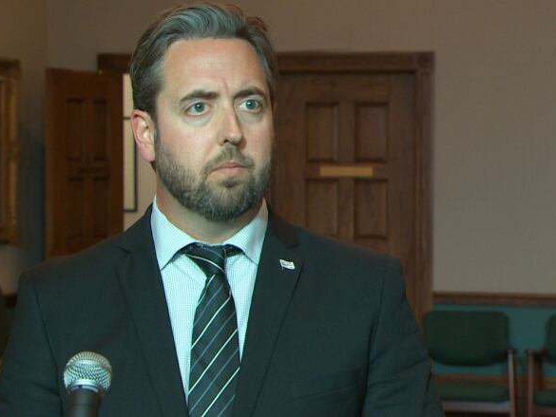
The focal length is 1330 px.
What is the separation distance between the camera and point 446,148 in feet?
28.4

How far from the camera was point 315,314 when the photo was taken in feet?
6.41

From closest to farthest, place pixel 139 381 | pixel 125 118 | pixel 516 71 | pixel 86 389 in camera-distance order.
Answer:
pixel 86 389
pixel 139 381
pixel 516 71
pixel 125 118

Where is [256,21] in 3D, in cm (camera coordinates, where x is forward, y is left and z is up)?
(199, 3, 28)

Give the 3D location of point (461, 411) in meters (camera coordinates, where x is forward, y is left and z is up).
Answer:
(7.98, -1.09, -1.21)

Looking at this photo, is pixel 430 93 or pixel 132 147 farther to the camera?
pixel 132 147

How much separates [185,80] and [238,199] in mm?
188

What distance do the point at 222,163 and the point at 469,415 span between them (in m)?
6.85

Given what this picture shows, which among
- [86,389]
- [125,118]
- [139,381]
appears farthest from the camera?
[125,118]

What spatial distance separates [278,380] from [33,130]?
7.16m

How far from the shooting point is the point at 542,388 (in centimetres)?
852

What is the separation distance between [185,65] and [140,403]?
1.60 feet

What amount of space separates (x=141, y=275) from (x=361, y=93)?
699 centimetres

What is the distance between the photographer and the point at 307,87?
8896mm

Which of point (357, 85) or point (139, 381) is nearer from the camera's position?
point (139, 381)

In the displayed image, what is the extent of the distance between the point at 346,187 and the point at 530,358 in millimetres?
1713

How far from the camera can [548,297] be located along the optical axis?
336 inches

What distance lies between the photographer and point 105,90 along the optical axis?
870cm

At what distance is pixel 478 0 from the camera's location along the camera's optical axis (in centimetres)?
856

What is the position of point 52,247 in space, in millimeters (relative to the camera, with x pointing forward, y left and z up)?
(8296, 1405, -243)

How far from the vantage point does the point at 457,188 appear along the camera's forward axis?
868cm

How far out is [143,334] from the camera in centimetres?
189

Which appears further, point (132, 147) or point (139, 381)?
point (132, 147)
